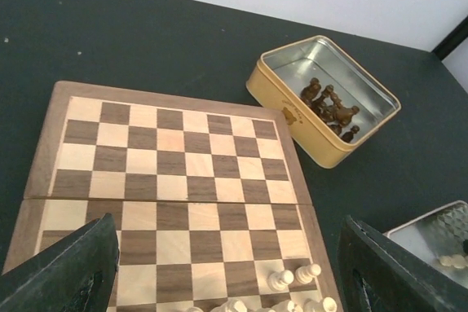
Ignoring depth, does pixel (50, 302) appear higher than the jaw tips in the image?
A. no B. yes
A

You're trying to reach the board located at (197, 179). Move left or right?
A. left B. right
A

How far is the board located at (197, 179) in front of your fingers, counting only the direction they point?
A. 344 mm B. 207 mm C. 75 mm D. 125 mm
B

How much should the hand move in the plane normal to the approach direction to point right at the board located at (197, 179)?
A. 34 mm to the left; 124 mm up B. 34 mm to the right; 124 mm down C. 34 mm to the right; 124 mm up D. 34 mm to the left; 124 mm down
D

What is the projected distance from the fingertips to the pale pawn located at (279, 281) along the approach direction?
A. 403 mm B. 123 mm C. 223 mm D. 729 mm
B

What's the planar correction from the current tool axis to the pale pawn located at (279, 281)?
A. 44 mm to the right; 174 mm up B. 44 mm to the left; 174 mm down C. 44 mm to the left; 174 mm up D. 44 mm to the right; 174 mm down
D

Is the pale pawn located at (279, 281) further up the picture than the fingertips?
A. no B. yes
A

